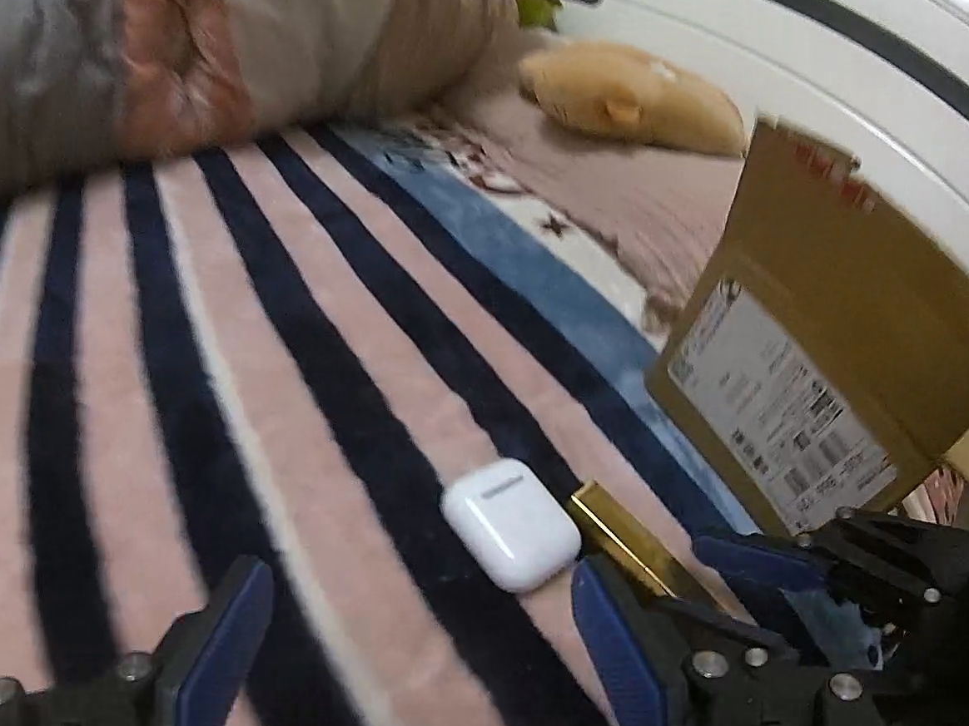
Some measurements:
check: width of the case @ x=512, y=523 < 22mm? No.
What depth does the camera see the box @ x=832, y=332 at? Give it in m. 0.164m.
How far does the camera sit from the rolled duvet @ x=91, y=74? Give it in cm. 27.4cm.
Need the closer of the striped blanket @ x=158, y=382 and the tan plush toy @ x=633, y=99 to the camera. The striped blanket.
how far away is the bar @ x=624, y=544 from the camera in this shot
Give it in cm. 19.4cm.
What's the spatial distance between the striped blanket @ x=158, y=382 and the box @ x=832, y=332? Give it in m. 0.307m.
